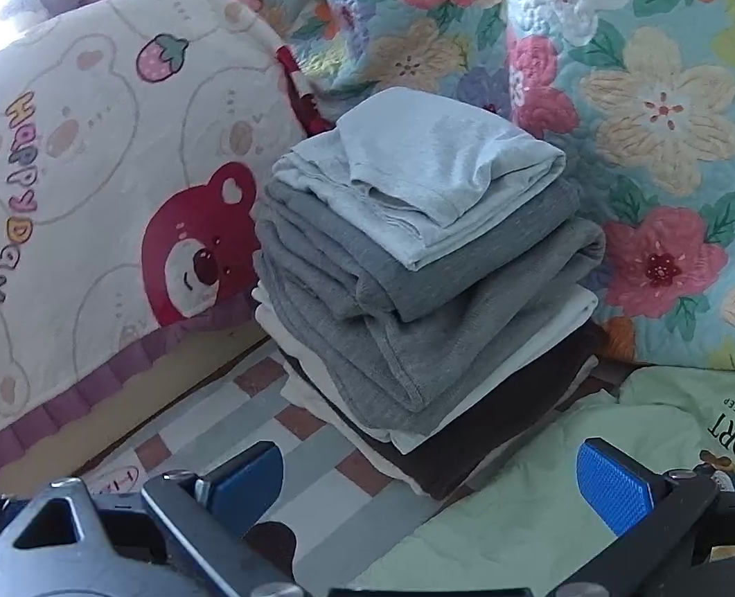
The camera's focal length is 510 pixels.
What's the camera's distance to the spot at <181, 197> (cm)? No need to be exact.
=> 62
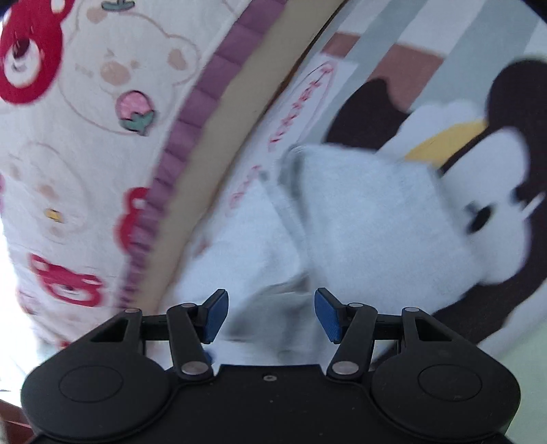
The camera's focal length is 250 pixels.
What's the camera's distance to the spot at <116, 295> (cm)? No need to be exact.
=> 59
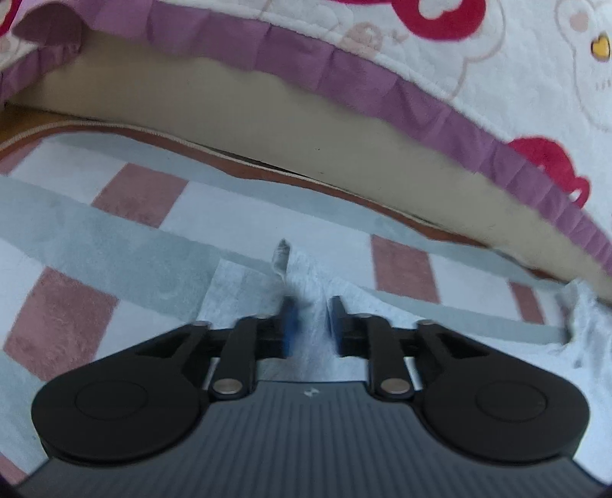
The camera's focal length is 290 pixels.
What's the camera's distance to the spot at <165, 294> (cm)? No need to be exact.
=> 19
